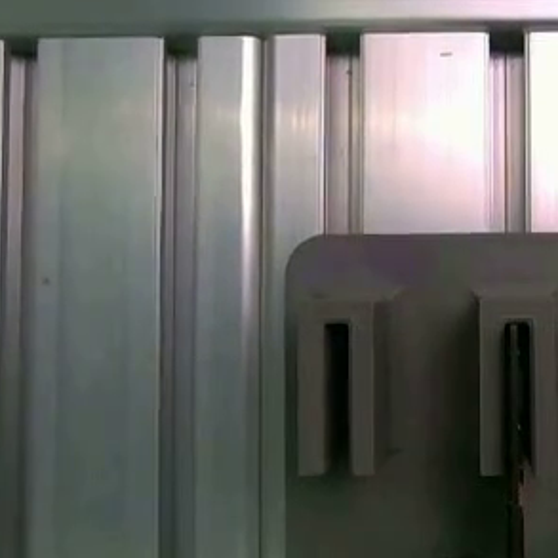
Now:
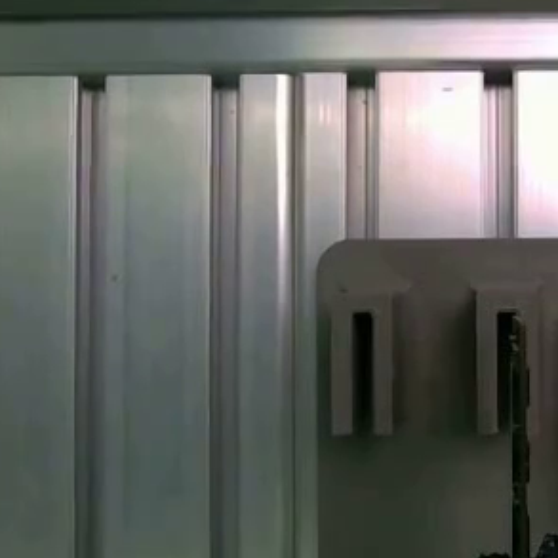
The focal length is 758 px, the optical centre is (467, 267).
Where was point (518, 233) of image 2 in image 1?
[531, 227]
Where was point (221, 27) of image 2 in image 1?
out of view
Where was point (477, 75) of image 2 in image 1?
[481, 37]
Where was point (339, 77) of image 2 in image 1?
[318, 40]
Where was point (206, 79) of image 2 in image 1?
[158, 42]
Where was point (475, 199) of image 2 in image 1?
[478, 186]
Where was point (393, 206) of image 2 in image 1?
[380, 195]
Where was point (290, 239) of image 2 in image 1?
[256, 235]
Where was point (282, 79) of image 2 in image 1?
[249, 42]
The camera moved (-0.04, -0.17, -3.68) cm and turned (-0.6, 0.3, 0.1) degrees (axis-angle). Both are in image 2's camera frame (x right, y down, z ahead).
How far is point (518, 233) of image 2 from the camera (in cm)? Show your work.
Same point in image 1: (531, 227)
Lens distortion: small
Corrected for the turn = (531, 227) rotated by (0.6, -0.3, -0.1) degrees = (527, 219)
Parallax in y = 219 - 233 = -14 px
Pixels from centre = 219 - 267 = -48 px
Depth = (focal length * move down - pixels from centre * move ahead) / parallax = (758 * (-0.17) - (-48) * (-3.68)) / (-14) = (-128.86 - 176.64) / (-14) = -305.5 / (-14) = 21.8 cm
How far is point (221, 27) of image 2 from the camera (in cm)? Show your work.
Same point in image 1: out of view, so can't triangulate
Depth ≈ 21.9 cm
